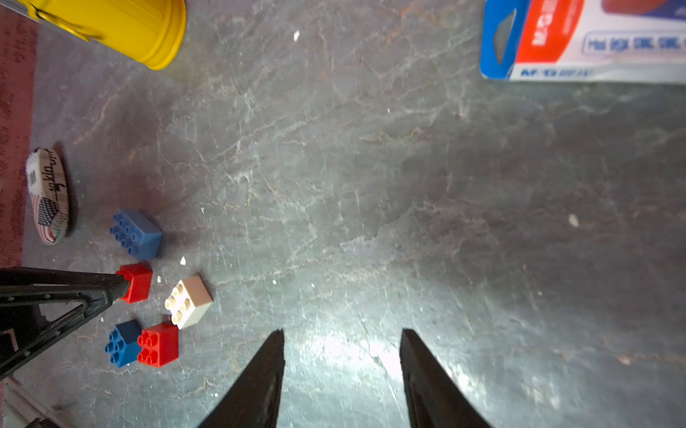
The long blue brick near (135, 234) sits 27cm from the camera.
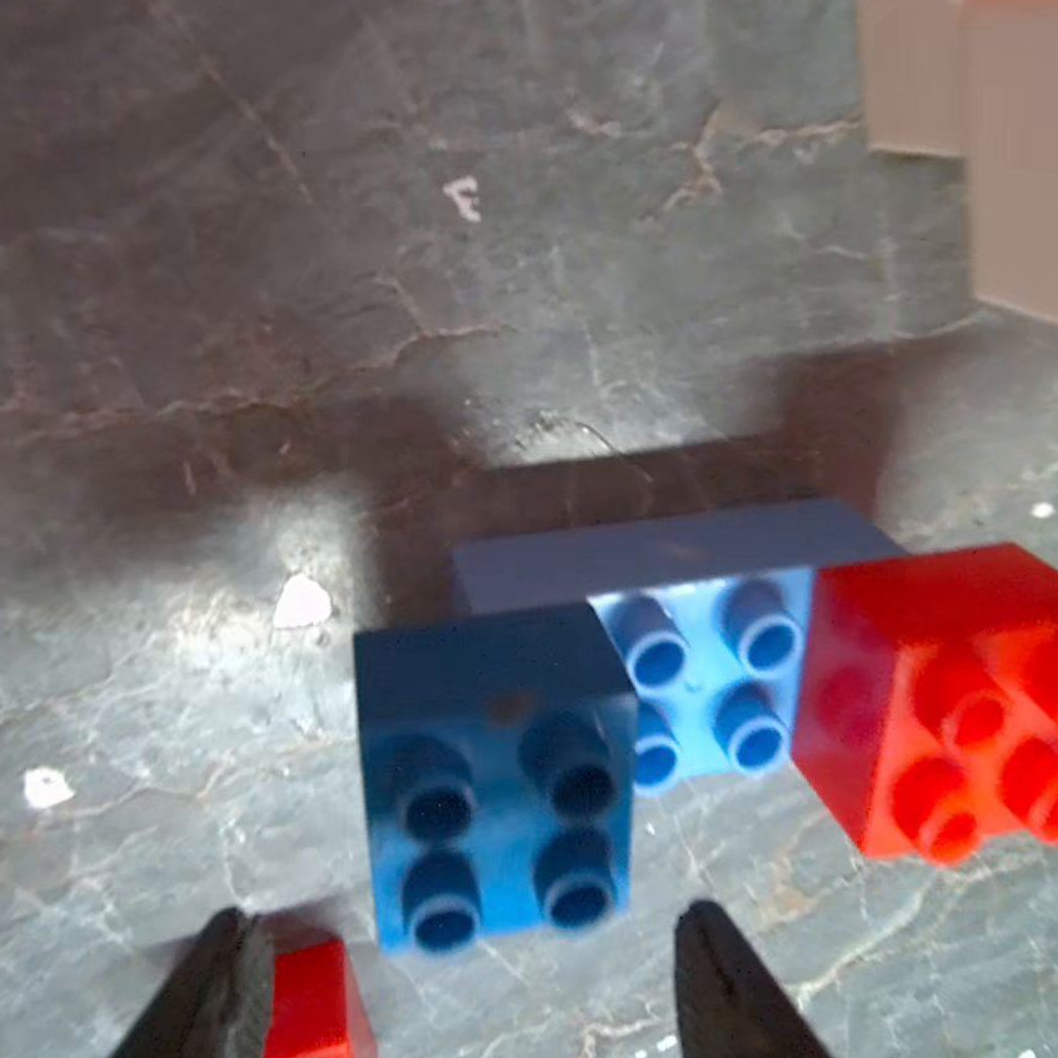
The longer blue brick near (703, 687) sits 12cm from the camera.
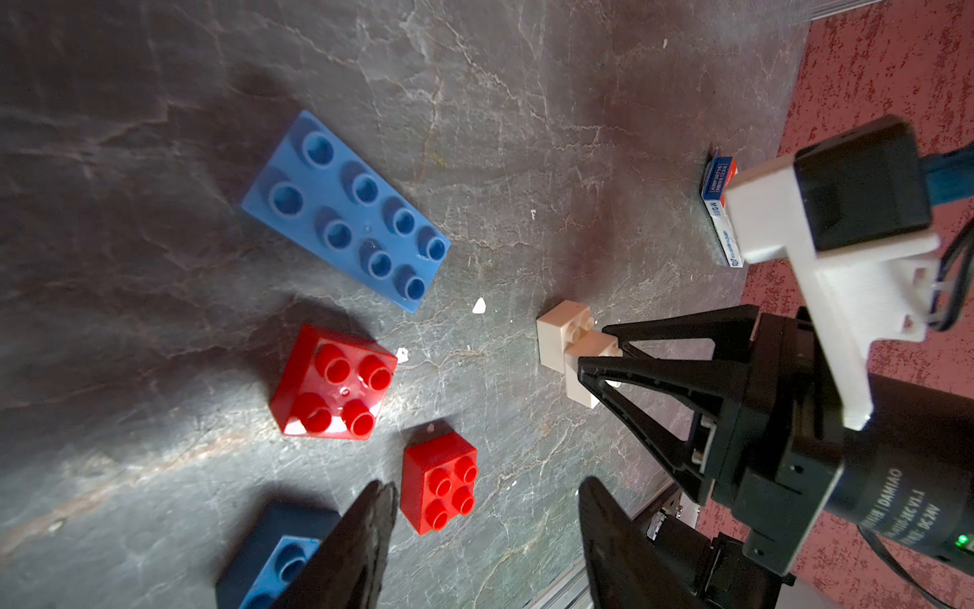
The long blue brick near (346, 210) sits 11cm from the camera.
